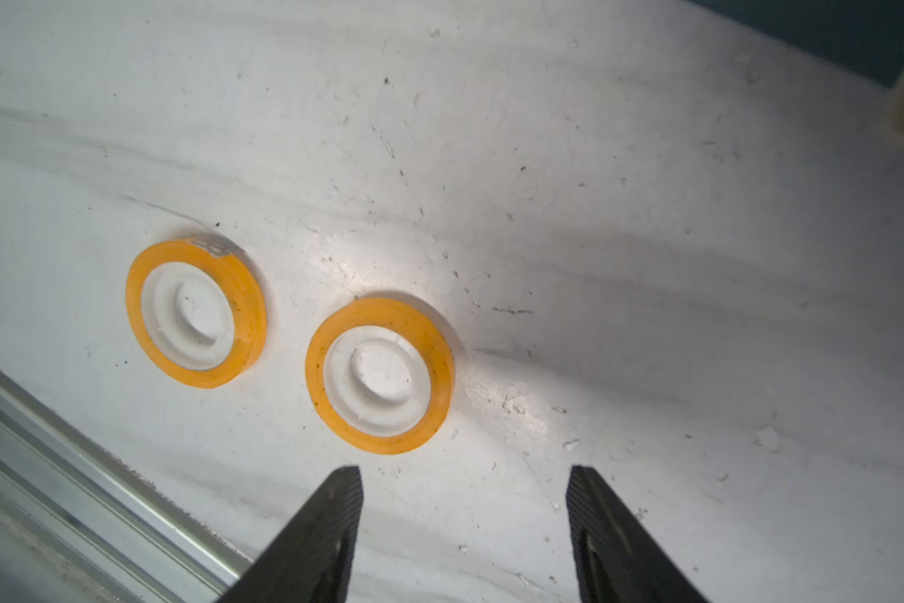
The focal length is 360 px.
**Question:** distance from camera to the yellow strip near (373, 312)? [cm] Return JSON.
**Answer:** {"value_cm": 12.1}

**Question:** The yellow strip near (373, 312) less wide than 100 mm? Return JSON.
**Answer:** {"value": true}

